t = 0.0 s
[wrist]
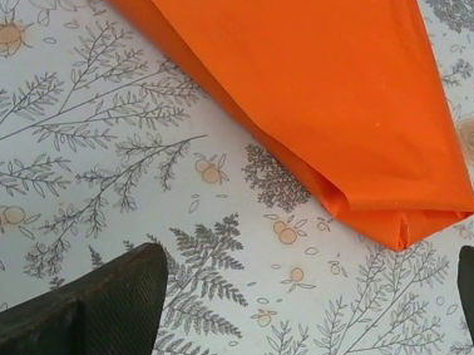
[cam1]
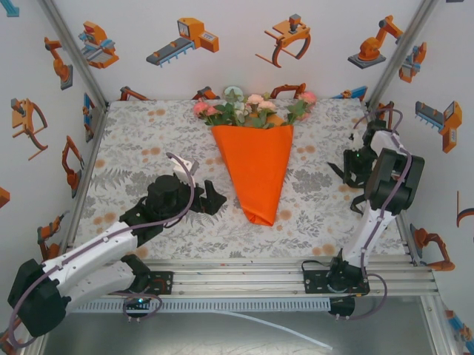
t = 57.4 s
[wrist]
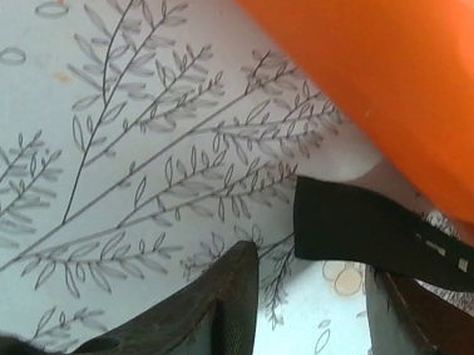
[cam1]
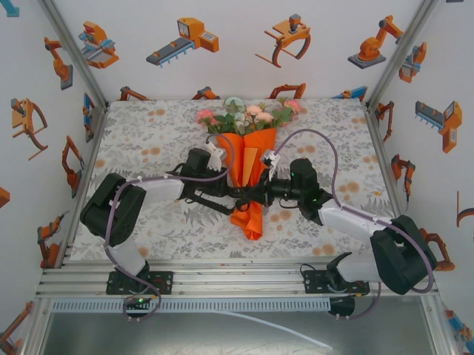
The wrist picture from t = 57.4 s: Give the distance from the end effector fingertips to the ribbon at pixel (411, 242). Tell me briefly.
Estimated at 3.1 cm.

